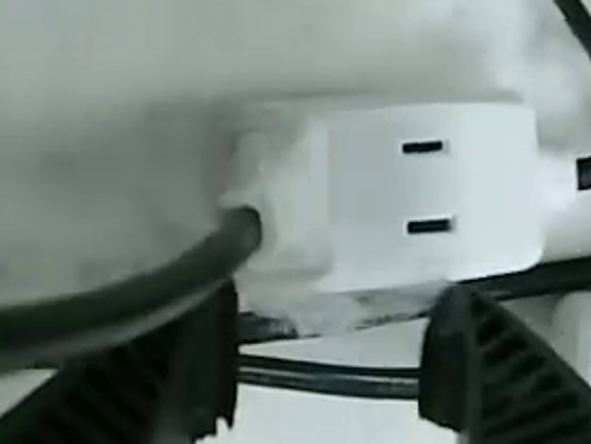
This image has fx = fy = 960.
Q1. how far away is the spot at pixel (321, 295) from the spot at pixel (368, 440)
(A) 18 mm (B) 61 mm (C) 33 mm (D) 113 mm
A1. C

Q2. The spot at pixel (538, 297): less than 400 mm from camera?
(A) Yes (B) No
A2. A

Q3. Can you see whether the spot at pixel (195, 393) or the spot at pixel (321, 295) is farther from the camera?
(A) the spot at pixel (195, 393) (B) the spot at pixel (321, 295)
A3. B

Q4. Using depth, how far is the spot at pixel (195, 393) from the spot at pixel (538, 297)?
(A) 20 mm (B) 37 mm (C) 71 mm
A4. C

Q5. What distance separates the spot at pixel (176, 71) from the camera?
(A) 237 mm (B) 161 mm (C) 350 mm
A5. B

